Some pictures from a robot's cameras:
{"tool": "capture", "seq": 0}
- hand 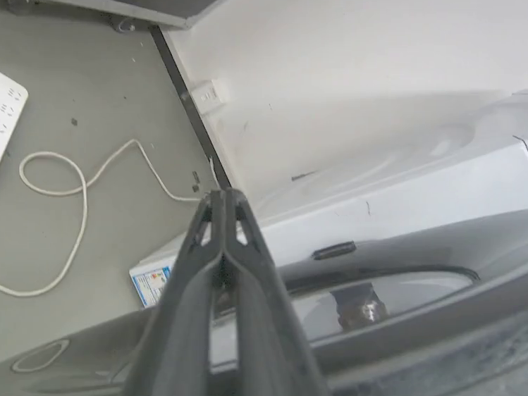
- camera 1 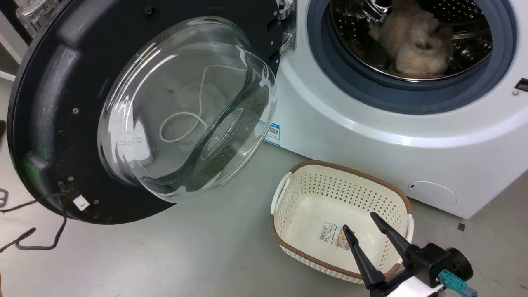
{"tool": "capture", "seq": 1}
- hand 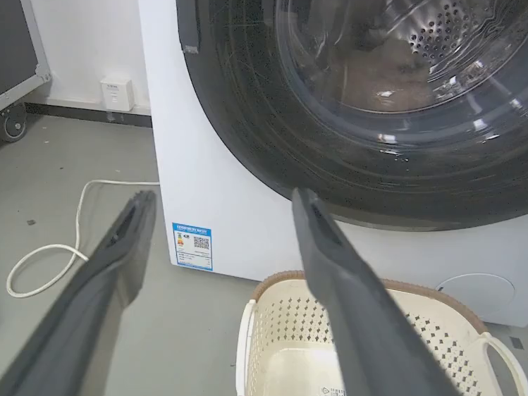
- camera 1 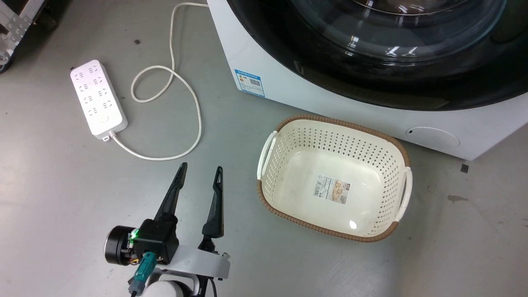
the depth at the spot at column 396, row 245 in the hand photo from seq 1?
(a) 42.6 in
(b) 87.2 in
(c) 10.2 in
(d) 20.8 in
d
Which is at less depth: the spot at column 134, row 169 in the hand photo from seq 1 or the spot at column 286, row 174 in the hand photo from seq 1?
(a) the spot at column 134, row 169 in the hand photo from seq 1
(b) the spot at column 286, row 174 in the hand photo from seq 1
b
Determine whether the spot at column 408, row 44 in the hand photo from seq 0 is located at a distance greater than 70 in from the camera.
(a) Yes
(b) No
b
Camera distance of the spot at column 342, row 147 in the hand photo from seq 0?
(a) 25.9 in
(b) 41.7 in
b
